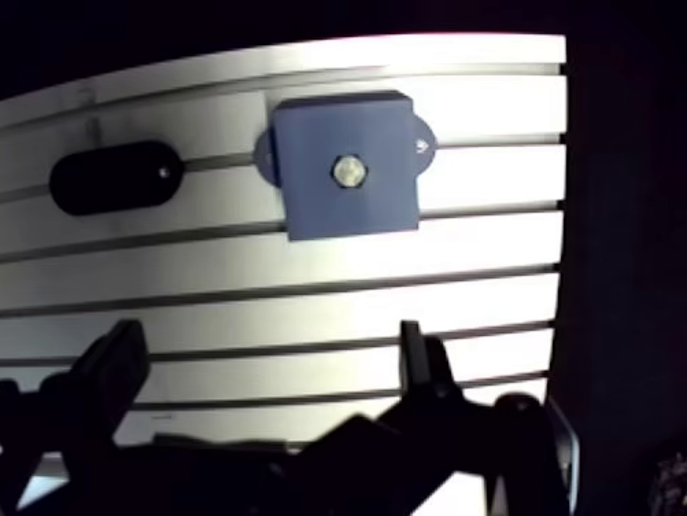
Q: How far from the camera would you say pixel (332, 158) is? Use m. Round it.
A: 0.28
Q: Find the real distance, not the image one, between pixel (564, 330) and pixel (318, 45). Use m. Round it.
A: 1.43
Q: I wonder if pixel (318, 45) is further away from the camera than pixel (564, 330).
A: No.
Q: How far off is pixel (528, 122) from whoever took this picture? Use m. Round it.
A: 0.34
